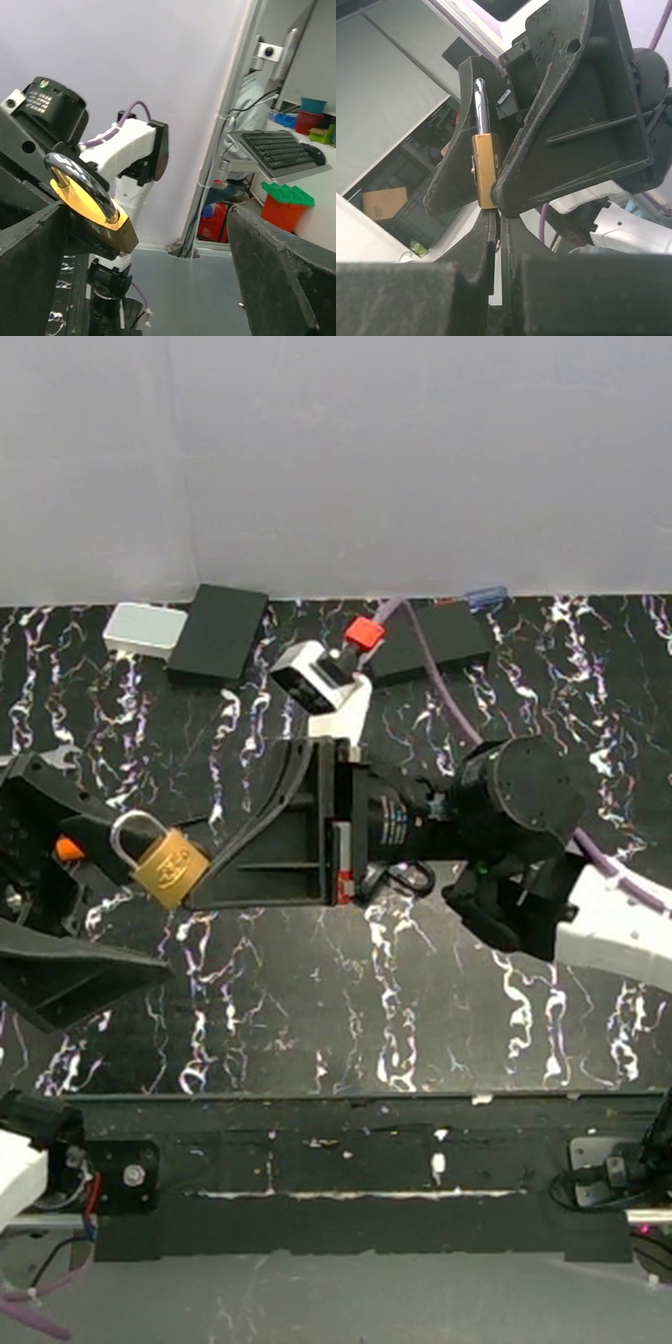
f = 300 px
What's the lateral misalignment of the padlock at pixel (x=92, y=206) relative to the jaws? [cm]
2.0 left
